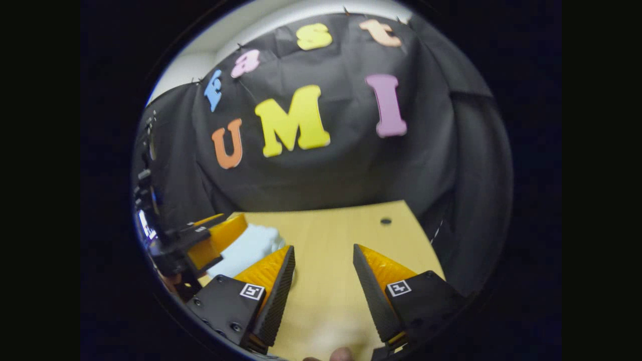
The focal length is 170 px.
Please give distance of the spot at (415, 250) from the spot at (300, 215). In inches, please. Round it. 23 in
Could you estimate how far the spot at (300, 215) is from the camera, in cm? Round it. 81 cm
